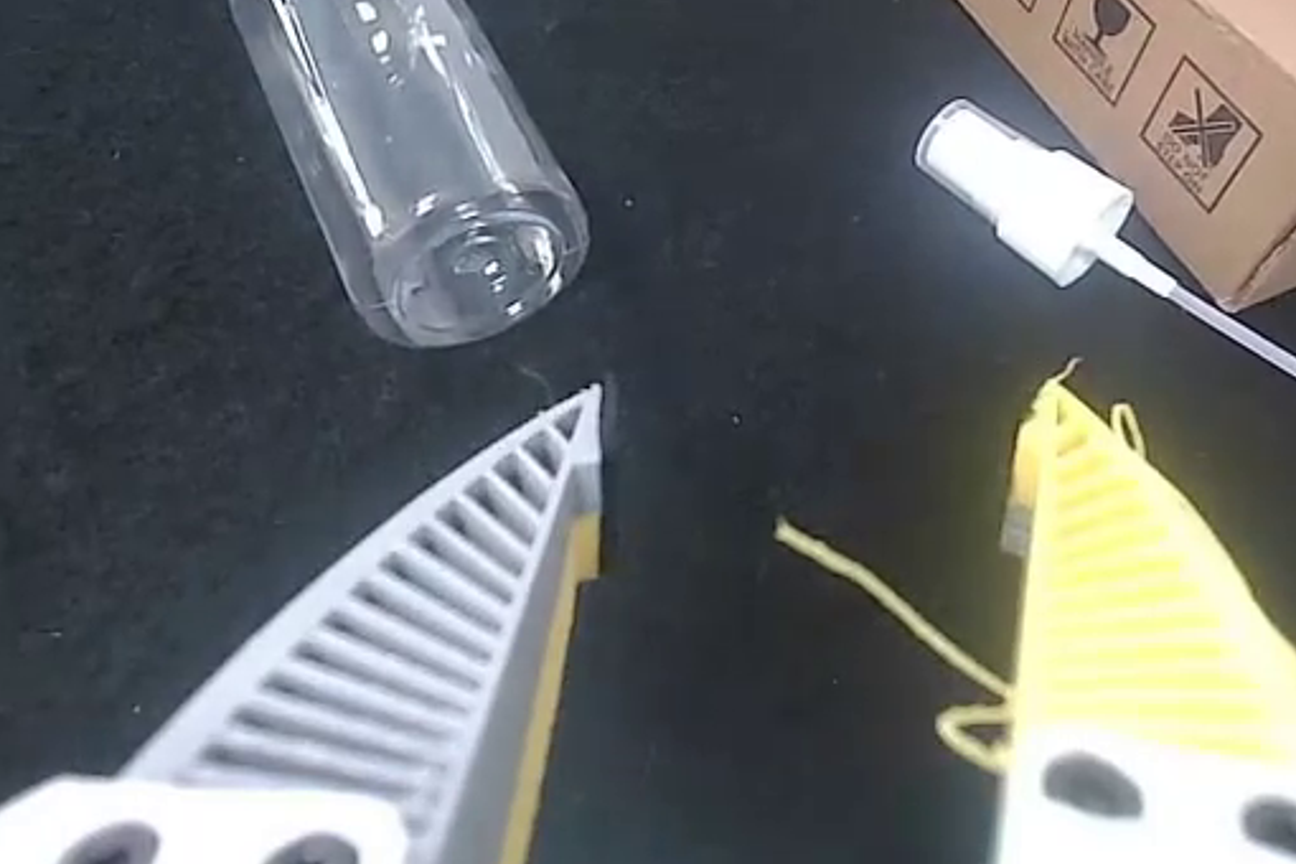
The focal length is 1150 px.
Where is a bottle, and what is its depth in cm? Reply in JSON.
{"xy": [453, 219], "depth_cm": 19.4}
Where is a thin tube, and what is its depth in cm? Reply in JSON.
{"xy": [1226, 326], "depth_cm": 23.5}
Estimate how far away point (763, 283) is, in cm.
23.3
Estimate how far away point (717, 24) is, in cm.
27.9
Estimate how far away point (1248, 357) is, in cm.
23.3
